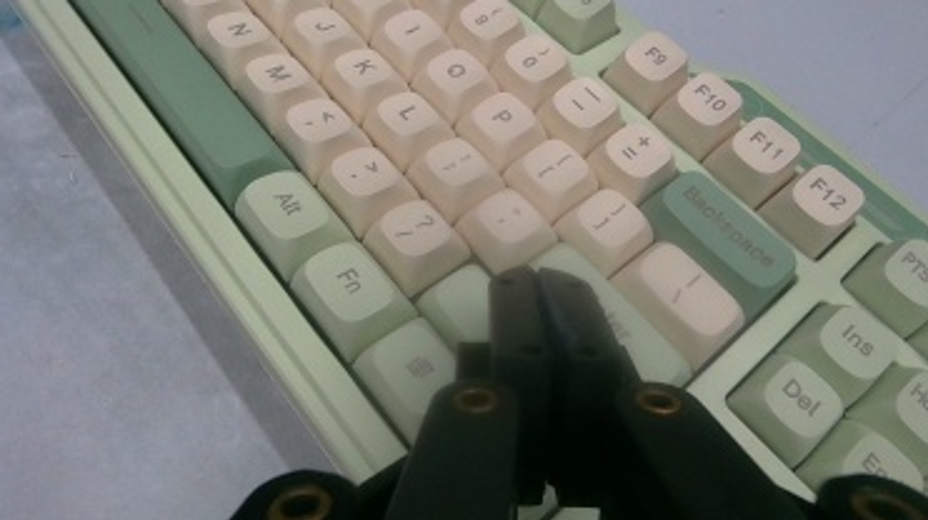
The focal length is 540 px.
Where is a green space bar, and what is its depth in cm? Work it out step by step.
Position in the image: (233, 153)
Edges: (152, 106), (208, 64)
Span in pixels = √((208 − 152)² + (106 − 64)²) = 70 px
Real span ≈ 1.7 cm
Distance from the camera = focal length × real span / span in pixels = 540 × 1.7 / 70 = 13.1 cm
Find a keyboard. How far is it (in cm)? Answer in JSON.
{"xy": [381, 148], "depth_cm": 13.3}
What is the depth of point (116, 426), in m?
0.117
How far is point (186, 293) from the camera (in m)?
0.134
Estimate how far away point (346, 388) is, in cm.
10.7
